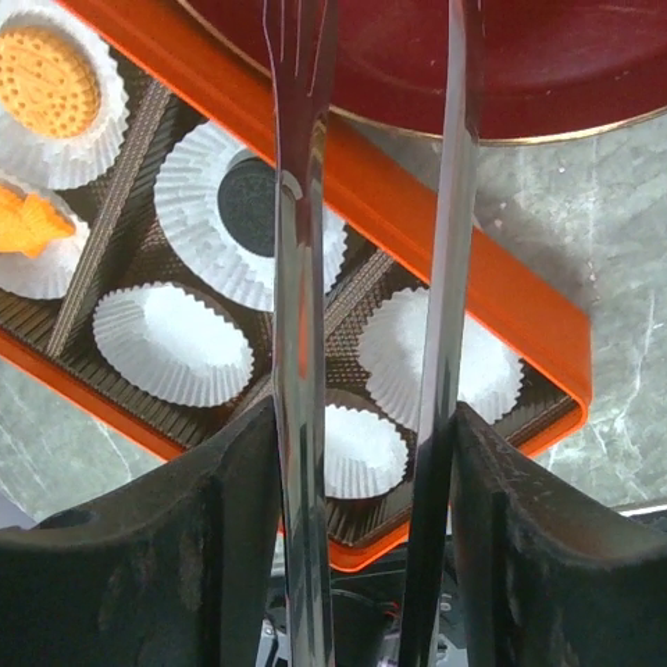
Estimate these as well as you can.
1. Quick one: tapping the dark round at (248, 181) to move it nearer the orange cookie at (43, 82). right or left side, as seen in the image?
Right
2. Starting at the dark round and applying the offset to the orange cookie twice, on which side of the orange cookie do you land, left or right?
Left
